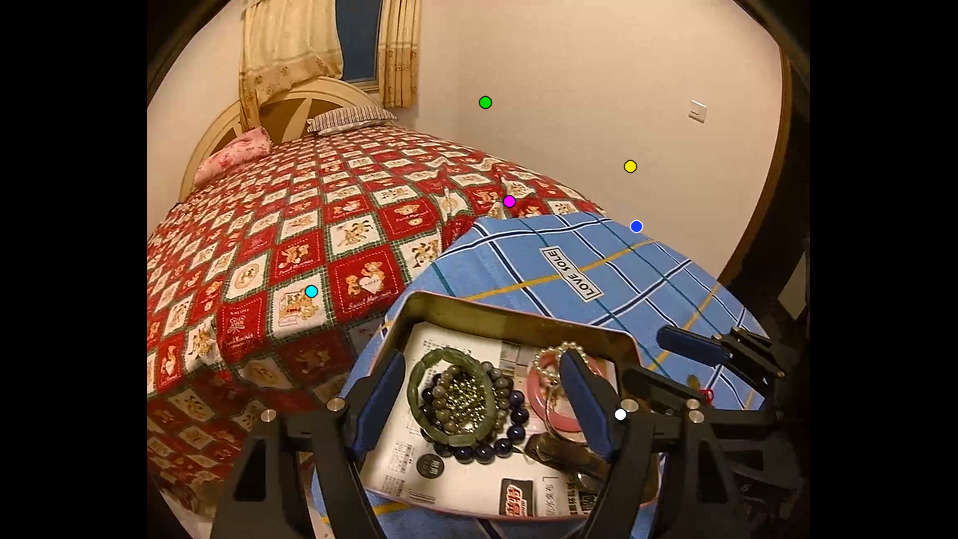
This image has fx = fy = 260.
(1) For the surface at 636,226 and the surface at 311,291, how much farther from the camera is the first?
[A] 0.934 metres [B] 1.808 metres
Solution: A
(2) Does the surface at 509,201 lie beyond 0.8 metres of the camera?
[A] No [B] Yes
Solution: A
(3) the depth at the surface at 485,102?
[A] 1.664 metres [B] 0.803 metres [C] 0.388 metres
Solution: A
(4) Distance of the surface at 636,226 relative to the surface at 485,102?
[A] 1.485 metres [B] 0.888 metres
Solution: A
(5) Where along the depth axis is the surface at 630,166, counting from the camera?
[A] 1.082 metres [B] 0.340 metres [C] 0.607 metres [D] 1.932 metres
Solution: A
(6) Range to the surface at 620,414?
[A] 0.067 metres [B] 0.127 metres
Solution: A
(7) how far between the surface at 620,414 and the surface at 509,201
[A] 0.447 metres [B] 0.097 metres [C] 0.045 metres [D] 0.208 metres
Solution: A
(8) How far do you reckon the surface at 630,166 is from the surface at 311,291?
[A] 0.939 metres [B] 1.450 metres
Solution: B
